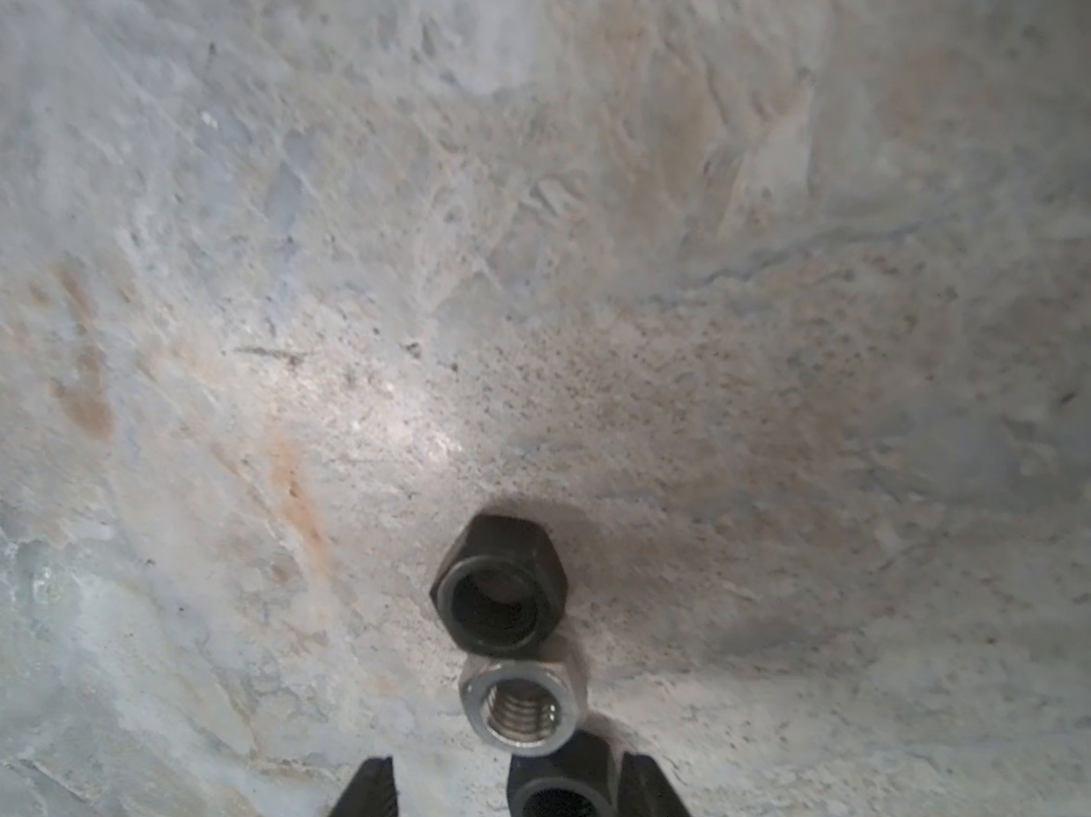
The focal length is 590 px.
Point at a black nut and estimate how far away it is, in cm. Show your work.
Pixel: (502, 586)
Edges: (439, 574), (565, 599)
Size in the image = sqrt((565 - 439)**2 + (599 - 574)**2) = 128 px
Real size ~ 2.1 cm
Distance = focal length * real size / size in the image = 590 * 2.1 / 128 = 9.7 cm
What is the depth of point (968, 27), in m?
0.07
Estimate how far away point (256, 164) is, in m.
0.09
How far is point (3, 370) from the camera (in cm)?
11.1
